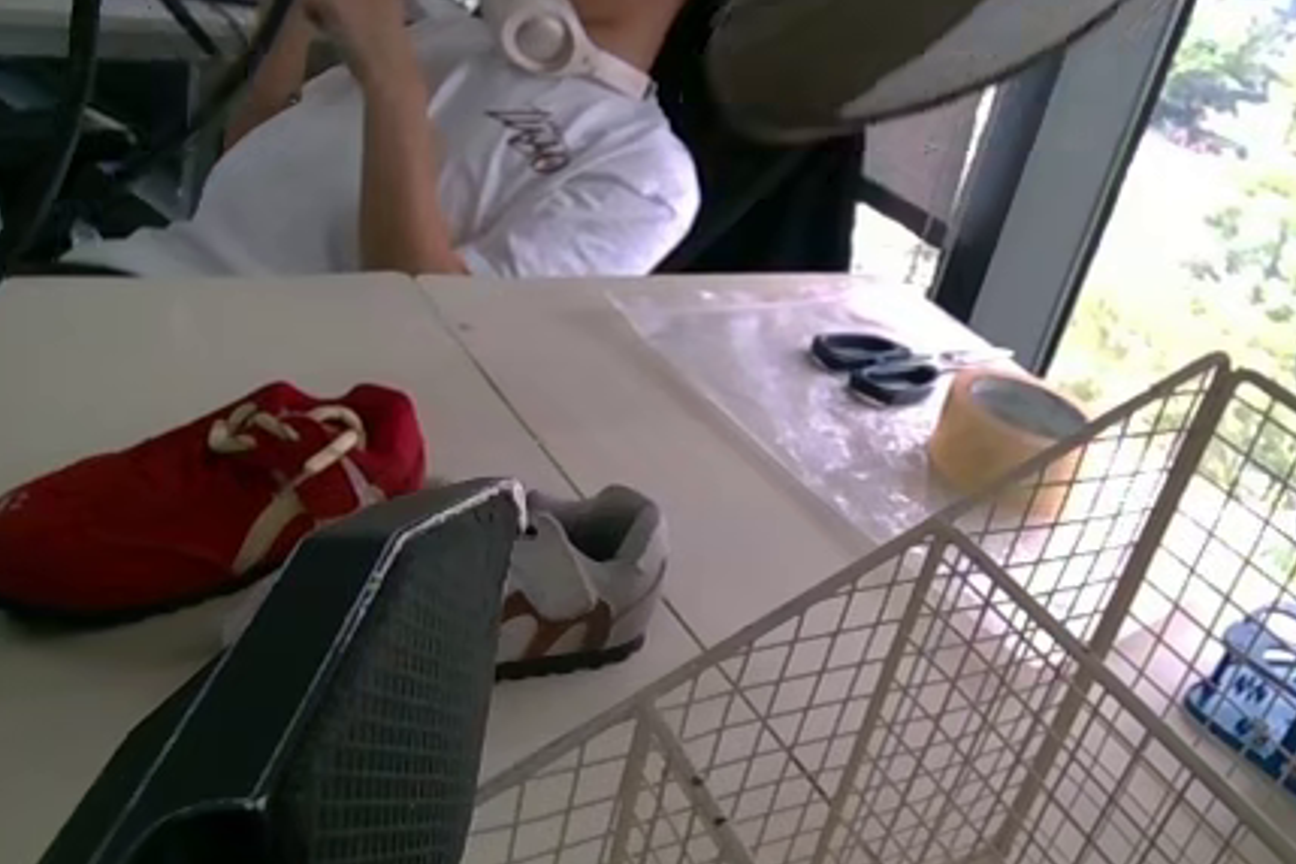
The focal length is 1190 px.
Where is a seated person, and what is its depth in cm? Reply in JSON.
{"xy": [512, 95], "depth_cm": 102.7}
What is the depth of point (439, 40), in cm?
104.3
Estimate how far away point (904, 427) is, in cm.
74.2
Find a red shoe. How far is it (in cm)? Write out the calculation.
Position in the image: (179, 487)
Edge pixels: (168, 431), (232, 591)
Apparent size = √((232 - 168)² + (591 - 431)²) = 172 px
Physical size ≈ 6.5 cm
Distance from the camera = focal length · physical size / apparent size = 1190 · 6.5 / 172 = 45.0 cm
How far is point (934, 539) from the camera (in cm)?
27.5
